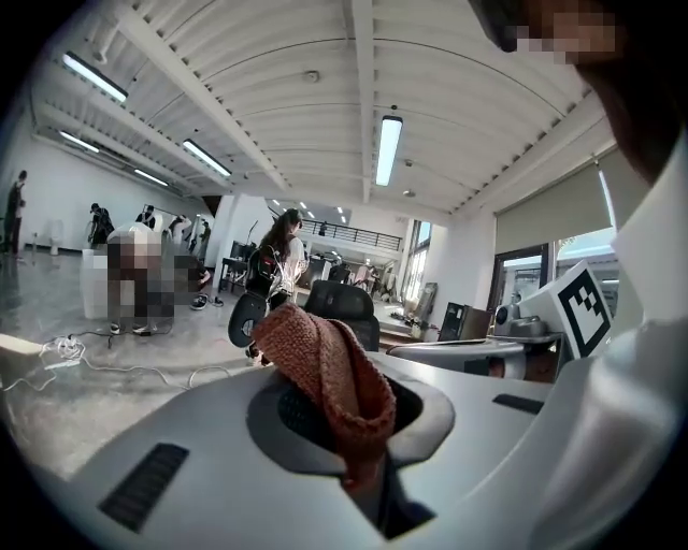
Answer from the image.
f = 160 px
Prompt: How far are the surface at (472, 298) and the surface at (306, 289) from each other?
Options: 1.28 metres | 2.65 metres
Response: 2.65 metres

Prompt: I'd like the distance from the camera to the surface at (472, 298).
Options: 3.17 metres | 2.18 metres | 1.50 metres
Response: 2.18 metres

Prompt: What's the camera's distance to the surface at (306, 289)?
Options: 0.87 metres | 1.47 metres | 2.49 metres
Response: 2.49 metres

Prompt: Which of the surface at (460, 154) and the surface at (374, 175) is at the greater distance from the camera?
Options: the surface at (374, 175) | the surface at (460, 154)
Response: the surface at (374, 175)

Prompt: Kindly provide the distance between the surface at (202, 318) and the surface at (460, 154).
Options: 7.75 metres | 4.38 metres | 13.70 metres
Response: 4.38 metres

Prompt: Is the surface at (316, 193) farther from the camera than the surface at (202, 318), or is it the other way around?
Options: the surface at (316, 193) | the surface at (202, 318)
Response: the surface at (316, 193)

